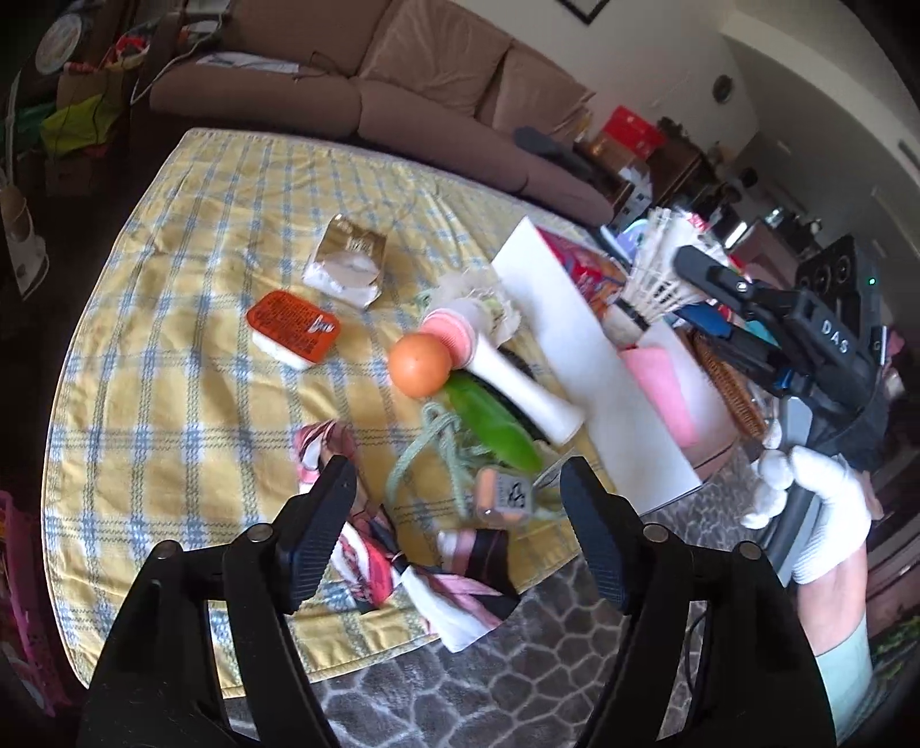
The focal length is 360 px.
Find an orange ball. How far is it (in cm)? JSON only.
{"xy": [420, 364], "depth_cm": 20.0}
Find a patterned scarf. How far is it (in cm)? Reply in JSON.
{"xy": [397, 567], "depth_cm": 14.1}
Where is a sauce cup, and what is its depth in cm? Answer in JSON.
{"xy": [294, 328], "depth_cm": 18.7}
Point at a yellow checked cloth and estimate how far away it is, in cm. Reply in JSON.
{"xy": [173, 346], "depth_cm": 15.1}
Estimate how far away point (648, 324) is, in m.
0.183
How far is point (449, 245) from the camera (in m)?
0.369
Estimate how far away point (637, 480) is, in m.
0.245
